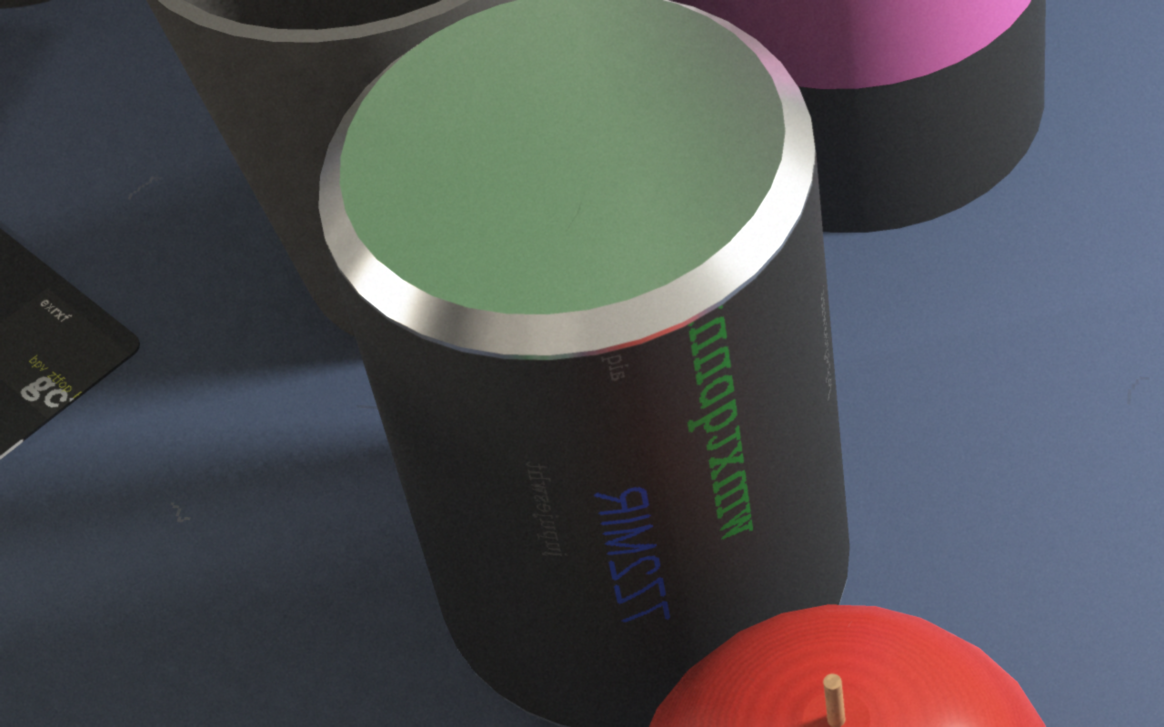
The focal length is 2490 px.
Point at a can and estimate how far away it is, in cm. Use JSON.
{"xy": [597, 340], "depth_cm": 34.4}
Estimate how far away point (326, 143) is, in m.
0.433
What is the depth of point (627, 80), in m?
0.372
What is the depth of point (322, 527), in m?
0.465
